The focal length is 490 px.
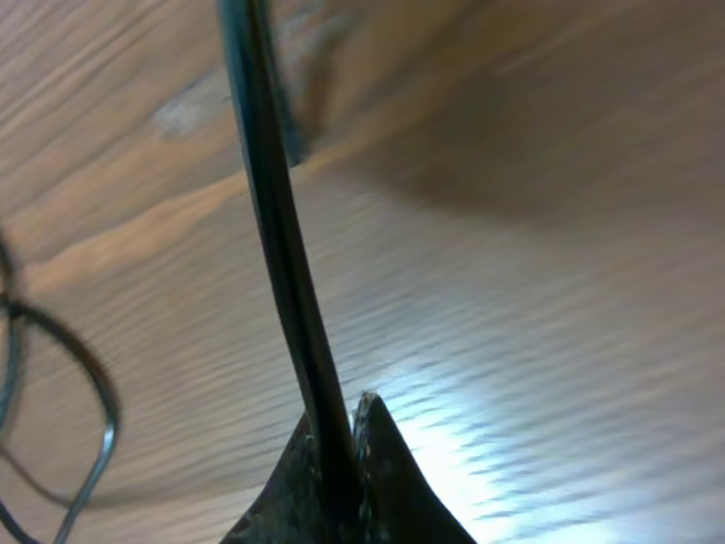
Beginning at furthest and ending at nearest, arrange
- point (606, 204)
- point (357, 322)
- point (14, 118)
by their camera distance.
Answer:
point (14, 118) → point (357, 322) → point (606, 204)

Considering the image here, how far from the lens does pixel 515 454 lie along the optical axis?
17.5 cm

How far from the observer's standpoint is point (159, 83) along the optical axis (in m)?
0.186

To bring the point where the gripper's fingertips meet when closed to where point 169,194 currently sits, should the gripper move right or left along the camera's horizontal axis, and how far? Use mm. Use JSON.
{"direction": "left", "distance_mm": 71}

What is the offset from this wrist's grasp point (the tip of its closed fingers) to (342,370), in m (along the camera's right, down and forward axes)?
(-0.002, 0.003, 0.090)

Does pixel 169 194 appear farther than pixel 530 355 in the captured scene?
Yes

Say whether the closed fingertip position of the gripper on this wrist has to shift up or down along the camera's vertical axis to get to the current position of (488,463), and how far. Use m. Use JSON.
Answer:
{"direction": "down", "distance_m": 0.034}

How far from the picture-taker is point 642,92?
152 millimetres

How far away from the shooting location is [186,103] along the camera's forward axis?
7.29 inches

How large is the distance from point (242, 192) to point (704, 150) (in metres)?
0.152

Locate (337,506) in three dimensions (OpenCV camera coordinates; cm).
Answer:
(-0.3, 2.9, 6.1)

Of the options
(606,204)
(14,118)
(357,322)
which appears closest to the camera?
(606,204)

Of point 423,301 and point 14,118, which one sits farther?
point 14,118

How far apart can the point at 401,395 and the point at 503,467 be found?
0.044 m

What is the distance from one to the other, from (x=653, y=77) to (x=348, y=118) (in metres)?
0.095

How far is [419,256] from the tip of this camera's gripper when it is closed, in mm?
92

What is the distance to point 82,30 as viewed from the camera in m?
0.191

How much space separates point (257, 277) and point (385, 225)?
54 millimetres

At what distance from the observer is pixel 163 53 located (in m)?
0.185

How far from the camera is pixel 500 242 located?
167 mm

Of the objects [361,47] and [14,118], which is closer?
[361,47]

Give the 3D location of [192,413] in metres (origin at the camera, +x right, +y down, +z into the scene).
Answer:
(-0.072, 0.060, 0.203)

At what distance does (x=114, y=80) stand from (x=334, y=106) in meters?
0.094

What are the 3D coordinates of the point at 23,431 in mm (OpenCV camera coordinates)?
(-163, 77, 225)

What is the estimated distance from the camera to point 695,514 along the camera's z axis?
0.541ft

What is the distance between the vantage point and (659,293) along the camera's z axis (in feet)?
0.520

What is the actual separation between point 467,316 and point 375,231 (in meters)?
0.044
